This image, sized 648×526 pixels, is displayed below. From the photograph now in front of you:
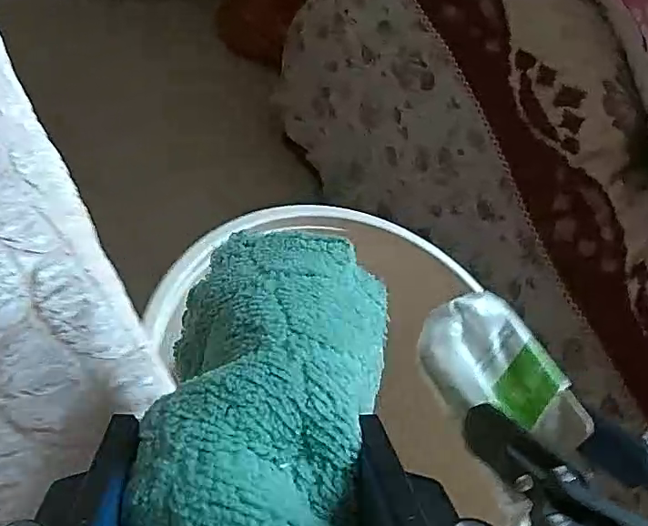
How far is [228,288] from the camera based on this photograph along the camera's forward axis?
0.130 m

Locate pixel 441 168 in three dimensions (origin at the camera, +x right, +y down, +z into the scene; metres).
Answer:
(0.149, -0.117, 0.684)

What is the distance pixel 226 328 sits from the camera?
0.122 meters

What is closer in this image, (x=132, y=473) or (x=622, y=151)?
(x=132, y=473)

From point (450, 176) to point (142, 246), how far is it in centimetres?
42.8

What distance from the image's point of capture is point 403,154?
0.737m

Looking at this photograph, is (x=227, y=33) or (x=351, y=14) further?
(x=227, y=33)

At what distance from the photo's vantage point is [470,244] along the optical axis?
67.6cm

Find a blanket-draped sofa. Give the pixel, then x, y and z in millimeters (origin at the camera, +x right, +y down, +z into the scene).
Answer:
(541, 136), at (233, -132, 550)

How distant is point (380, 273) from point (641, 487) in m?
0.259

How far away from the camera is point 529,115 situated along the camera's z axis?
556 mm

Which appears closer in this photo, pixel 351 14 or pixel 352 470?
pixel 352 470

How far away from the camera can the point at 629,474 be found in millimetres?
177

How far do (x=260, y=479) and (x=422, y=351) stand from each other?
0.115 m

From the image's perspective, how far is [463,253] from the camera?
0.692 metres

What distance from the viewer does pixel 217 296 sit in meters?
0.131

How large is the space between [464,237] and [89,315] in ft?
1.861

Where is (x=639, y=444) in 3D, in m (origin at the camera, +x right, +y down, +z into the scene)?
(0.121, 0.065, 0.178)
